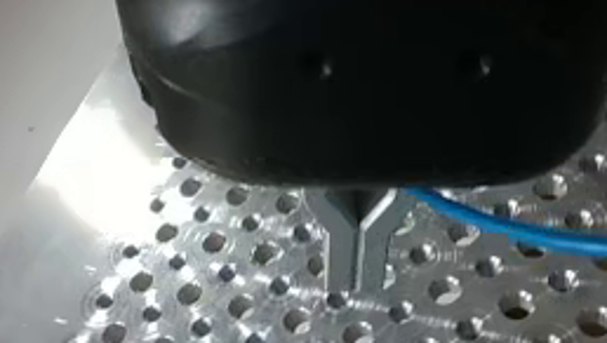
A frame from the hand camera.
Query: For this image, determine the depth of the spot at pixel [474, 240]. A rough figure will do.
Result: The camera is 21 cm from the spot at pixel [474, 240].
Query: Along the viewing direction, how far away is the spot at pixel [19, 137]? A rough figure will do.
Result: Around 123 cm.
Query: Measure the straight-line distance from the spot at pixel [109, 259] to the spot at pixel [283, 243]. A rough figure will do.
Result: Estimated: 7 cm.
Query: Given the spot at pixel [551, 327] and the spot at pixel [109, 259], return the one closer to the camera.
Result: I'd say the spot at pixel [551, 327].
Query: Can you tell how far the spot at pixel [283, 243] is from the camera? A rough figure will do.
Result: 23 cm or so.
Query: What is the depth value of the spot at pixel [45, 254]? A rough figure will do.
Result: Close to 26 cm.
Query: What depth would a depth sensor at the camera report for the spot at pixel [537, 191]? A rough figure will do.
Result: Close to 21 cm.
